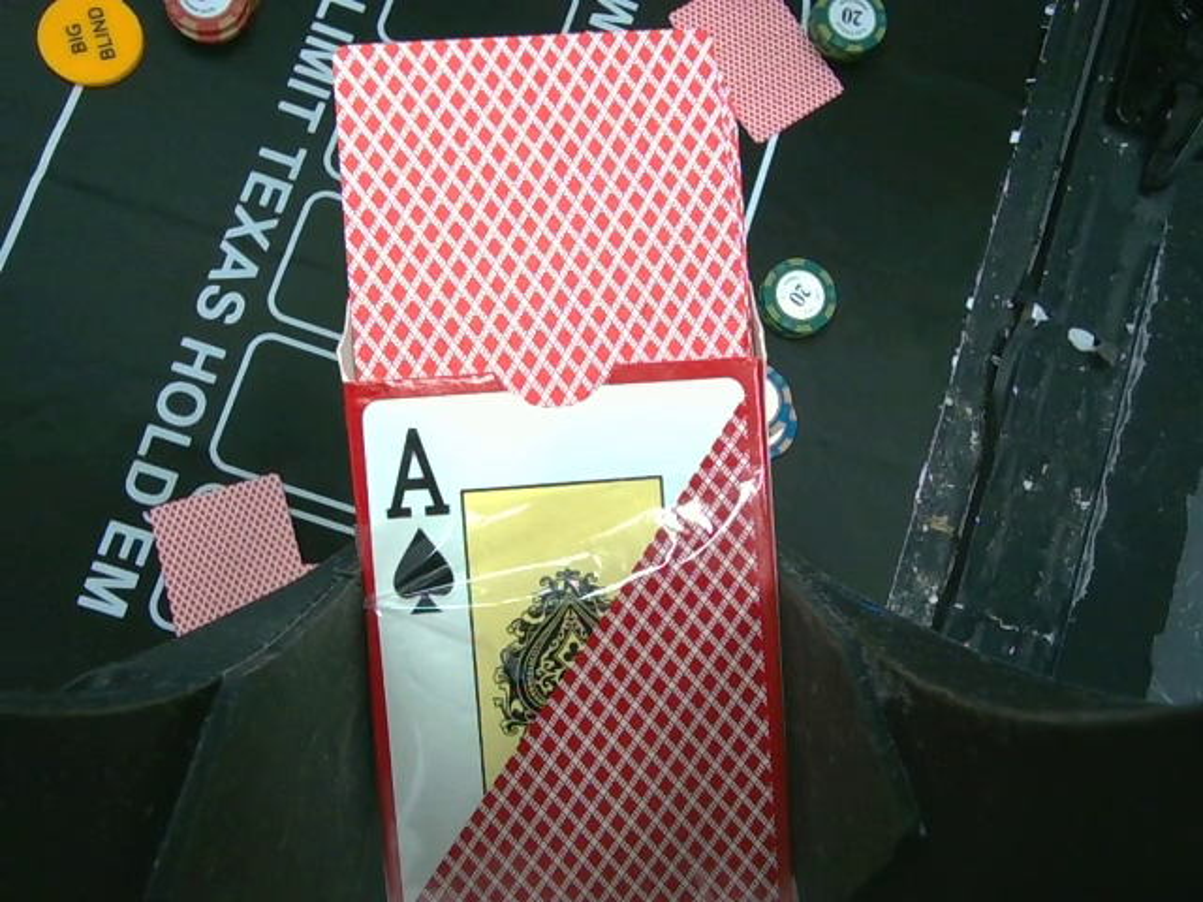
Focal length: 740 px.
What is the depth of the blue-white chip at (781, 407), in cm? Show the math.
Real size ≈ 4.0 cm
Endpoints: (781, 376), (781, 453)
Size in pixels = 453 - 376 = 77 px
Distance from the camera = focal length · real size / size in pixels = 740 · 4.0 / 77 = 38.4 cm
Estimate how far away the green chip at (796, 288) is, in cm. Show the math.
Real size ≈ 4.2 cm
Endpoints: (796, 258), (796, 337)
Size in pixels = 337 - 258 = 79 px
Distance from the camera = focal length · real size / size in pixels = 740 · 4.2 / 79 = 39.3 cm
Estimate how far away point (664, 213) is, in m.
0.120
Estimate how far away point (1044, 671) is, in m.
0.392
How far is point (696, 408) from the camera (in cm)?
11.5
